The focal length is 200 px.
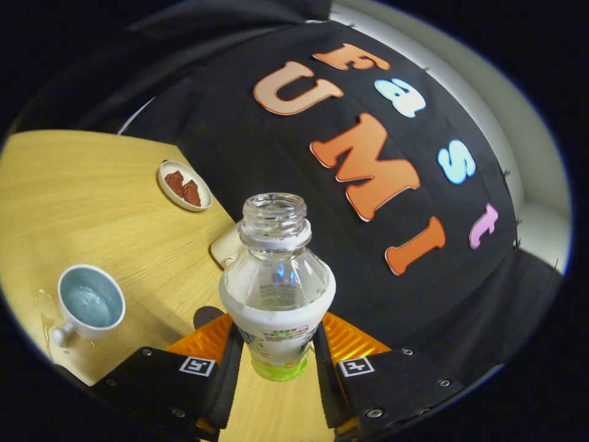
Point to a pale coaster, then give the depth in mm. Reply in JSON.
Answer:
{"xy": [227, 247], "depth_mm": 438}

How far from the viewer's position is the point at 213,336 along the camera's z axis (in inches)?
3.72

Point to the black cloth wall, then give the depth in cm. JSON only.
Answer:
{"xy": [373, 258], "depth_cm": 72.0}

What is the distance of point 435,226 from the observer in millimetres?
675

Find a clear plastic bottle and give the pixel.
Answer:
(277, 277)

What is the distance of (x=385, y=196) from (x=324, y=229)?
0.883 ft

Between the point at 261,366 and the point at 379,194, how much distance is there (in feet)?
2.276

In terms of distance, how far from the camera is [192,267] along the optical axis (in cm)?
37.7

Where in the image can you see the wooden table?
(84, 196)

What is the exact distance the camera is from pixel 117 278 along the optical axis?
20.8 cm

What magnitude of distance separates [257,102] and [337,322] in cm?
86.0

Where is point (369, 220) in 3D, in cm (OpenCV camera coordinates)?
(27.2, -0.6, 69.9)

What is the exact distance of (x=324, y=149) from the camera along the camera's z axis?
67.5 centimetres

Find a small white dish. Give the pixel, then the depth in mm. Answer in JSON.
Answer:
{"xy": [184, 185], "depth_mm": 572}

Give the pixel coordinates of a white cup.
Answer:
(89, 302)

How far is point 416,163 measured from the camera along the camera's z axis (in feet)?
2.121

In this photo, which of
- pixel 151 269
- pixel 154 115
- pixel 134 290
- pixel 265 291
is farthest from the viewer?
pixel 154 115

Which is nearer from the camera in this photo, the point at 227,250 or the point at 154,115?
the point at 227,250

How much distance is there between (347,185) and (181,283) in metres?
0.609

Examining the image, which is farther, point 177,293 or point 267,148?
point 267,148

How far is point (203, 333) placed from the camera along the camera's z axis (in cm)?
9.6

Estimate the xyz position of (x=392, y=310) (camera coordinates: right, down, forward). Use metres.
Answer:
(0.452, 0.456, 0.747)

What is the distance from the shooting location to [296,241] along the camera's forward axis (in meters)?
0.083
